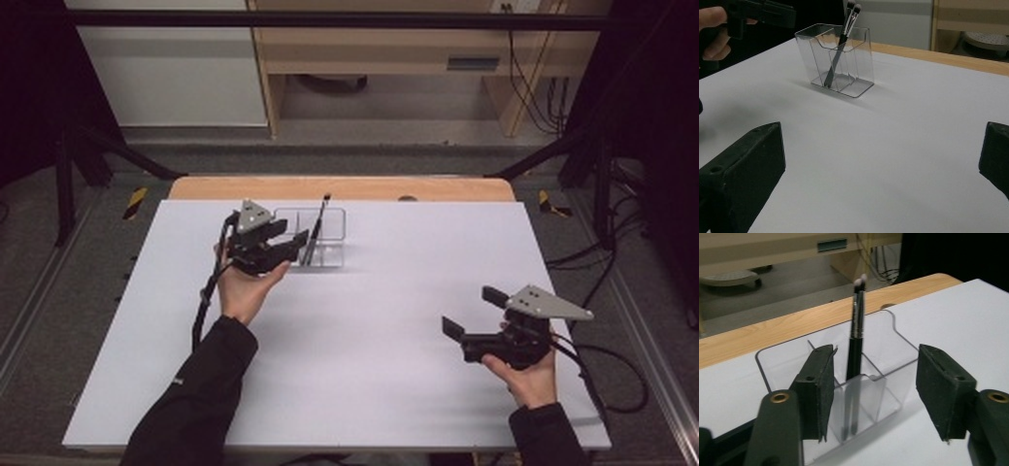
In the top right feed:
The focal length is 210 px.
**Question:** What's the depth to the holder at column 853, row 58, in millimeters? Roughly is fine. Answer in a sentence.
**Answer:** From the lens, the holder at column 853, row 58 is about 326 mm away.

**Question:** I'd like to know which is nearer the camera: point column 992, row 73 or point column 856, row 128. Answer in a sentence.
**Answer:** Of point column 992, row 73 and point column 856, row 128, the shallower in depth is point column 856, row 128.

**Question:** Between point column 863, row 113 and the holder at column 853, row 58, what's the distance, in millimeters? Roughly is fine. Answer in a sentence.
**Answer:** Point column 863, row 113 and the holder at column 853, row 58 sit about 86 mm from each other.

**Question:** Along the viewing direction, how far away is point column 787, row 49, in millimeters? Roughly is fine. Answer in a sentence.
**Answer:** Point column 787, row 49 is at a depth of 621 mm.

